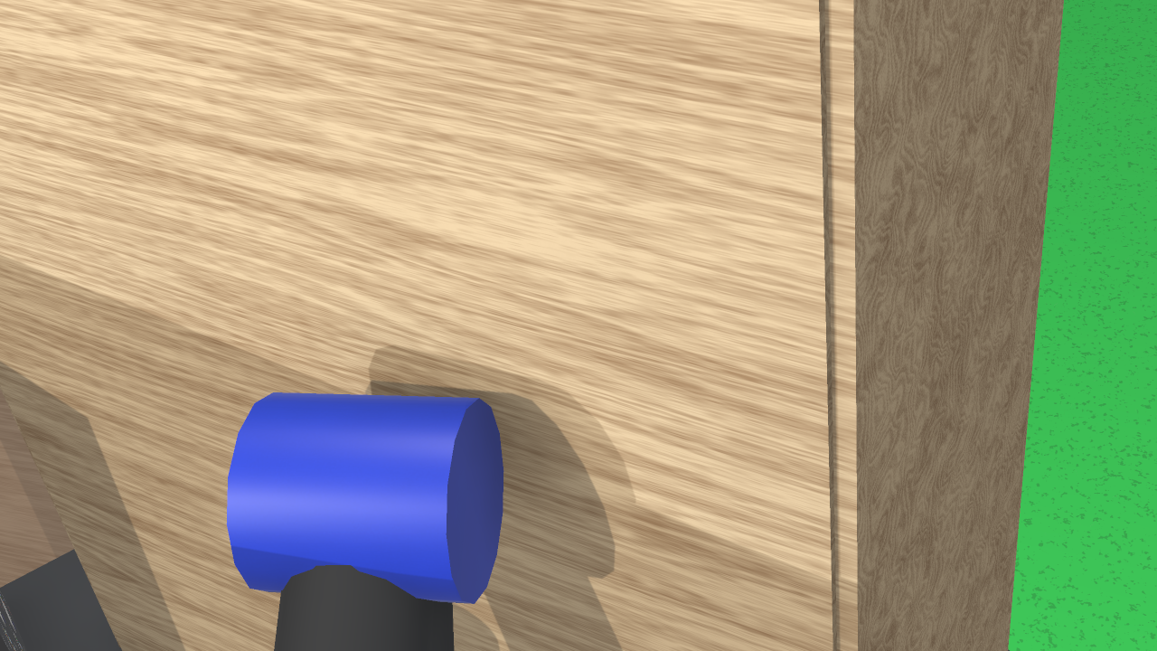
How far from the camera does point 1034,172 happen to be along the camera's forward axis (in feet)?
1.916

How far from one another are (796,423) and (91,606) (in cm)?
61.7

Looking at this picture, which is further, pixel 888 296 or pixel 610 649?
pixel 610 649

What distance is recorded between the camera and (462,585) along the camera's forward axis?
510 millimetres

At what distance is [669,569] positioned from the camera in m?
0.551

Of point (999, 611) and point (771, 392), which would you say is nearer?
point (771, 392)

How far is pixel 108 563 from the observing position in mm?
829

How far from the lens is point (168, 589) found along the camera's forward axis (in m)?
0.806

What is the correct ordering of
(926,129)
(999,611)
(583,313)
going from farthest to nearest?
(999,611) → (583,313) → (926,129)

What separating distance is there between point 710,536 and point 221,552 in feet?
1.045

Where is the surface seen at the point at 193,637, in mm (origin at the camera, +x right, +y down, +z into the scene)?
(-216, 176, 825)

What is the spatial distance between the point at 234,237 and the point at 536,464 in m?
0.149

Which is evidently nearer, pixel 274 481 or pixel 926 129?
pixel 926 129

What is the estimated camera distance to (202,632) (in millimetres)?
814

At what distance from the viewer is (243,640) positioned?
0.792m

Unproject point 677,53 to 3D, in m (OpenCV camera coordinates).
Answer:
(0.028, -0.076, 0.410)

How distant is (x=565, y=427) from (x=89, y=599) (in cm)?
52.6

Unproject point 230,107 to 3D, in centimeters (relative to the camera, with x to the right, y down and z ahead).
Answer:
(-12.6, -7.9, 53.1)

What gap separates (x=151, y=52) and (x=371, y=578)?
207 mm

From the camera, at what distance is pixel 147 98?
554 millimetres

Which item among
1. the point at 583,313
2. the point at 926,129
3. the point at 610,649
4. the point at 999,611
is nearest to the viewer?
the point at 926,129

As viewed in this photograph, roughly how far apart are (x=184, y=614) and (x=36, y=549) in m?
0.858

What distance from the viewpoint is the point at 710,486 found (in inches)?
20.12
